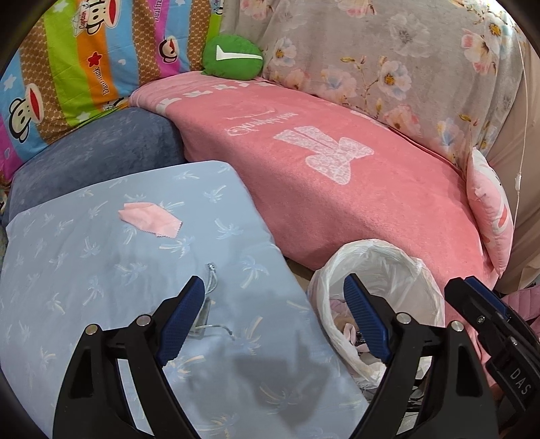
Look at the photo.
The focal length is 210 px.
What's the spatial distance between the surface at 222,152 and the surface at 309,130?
About 26.1 cm
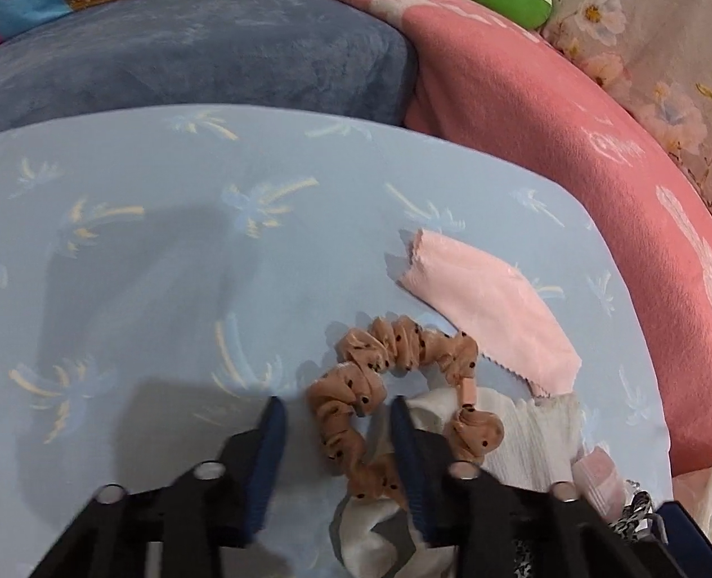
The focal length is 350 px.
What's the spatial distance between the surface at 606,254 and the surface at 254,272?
About 30.0 cm
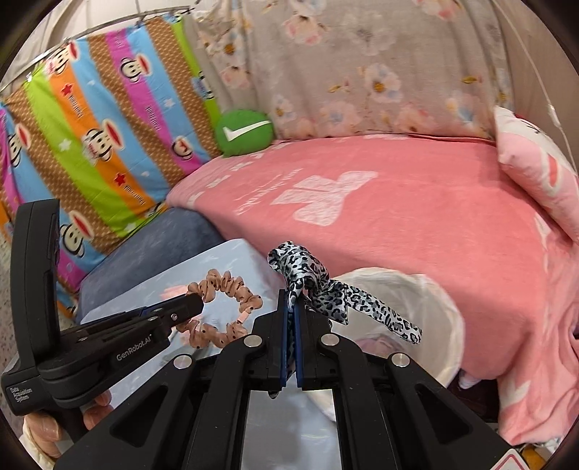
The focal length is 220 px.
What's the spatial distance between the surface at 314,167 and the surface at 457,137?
About 58.6 cm
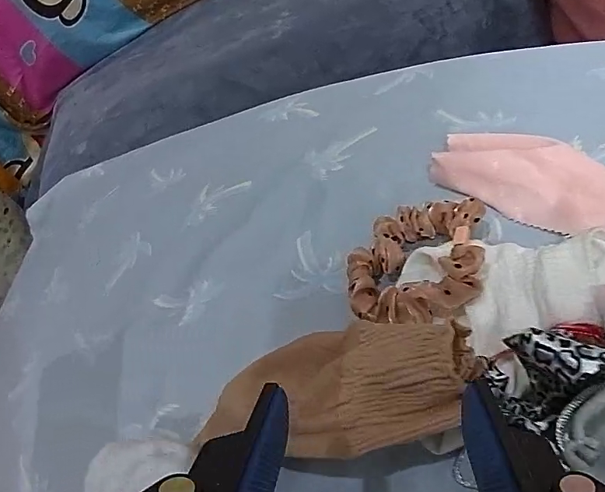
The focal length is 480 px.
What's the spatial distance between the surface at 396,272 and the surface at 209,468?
About 15.9 cm
